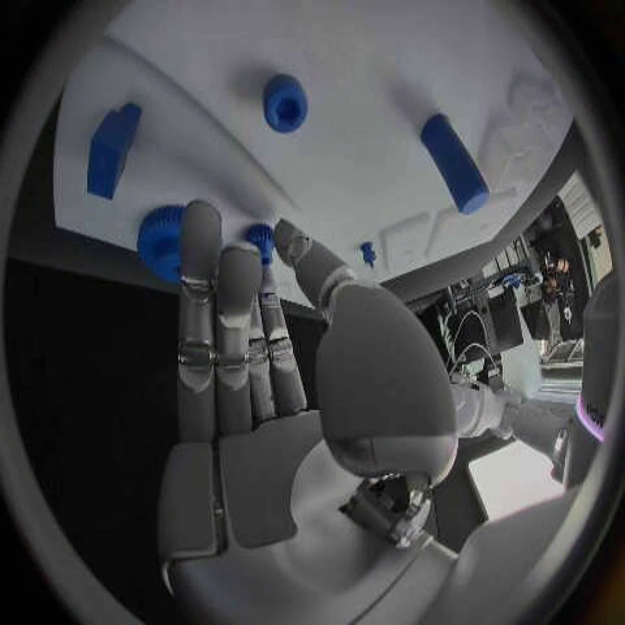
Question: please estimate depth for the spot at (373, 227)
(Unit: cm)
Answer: 14.7

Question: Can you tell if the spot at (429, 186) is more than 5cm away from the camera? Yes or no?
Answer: Yes

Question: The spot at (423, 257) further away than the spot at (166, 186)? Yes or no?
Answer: Yes

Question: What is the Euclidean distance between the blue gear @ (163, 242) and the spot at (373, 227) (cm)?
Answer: 16.5

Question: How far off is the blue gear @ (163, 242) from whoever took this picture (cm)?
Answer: 8.4

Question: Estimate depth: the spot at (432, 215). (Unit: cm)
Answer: 13.6

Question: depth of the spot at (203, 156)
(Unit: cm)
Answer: 6.3

